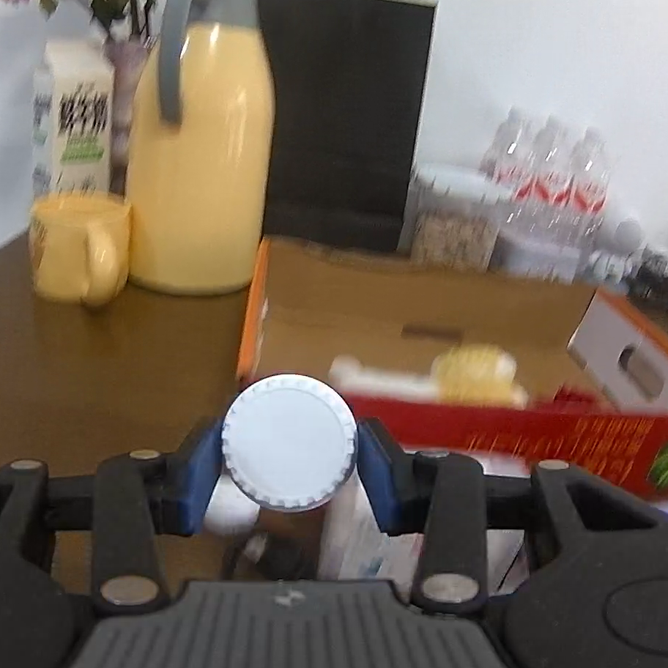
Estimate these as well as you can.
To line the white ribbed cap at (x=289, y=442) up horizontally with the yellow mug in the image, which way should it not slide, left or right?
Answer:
Right.
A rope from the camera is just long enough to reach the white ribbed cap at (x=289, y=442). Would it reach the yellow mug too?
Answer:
No.
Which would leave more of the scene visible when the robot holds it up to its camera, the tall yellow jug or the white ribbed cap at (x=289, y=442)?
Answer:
The white ribbed cap.
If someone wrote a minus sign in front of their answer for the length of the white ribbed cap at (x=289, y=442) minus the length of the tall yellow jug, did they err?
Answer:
No.
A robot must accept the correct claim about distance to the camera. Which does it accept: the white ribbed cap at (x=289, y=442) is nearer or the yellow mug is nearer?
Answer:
The white ribbed cap is nearer.
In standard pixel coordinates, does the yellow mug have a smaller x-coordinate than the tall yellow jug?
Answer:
Yes.
